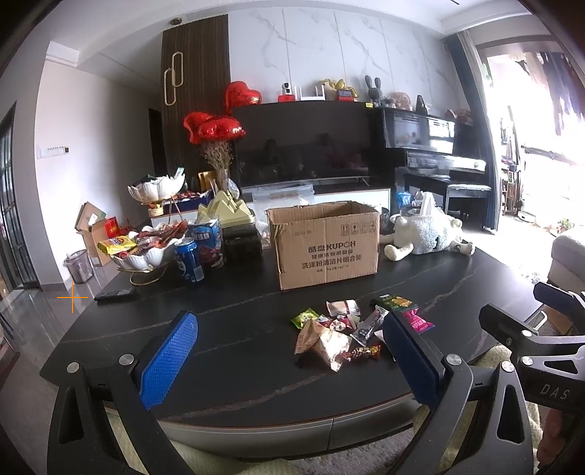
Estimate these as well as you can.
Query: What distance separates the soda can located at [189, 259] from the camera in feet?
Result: 1.7 ft
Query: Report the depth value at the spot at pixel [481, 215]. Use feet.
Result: 5.7 ft
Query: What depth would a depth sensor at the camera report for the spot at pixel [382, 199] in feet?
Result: 5.6 ft
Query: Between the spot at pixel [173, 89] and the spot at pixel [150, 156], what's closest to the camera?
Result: The spot at pixel [173, 89]
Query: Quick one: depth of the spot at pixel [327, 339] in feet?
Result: 1.0 ft
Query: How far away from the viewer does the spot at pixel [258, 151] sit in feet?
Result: 5.6 ft
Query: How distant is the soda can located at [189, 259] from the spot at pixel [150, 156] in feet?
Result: 12.4 ft
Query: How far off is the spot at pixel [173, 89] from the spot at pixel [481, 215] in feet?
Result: 10.6 ft
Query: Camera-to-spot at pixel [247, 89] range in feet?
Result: 4.9 ft
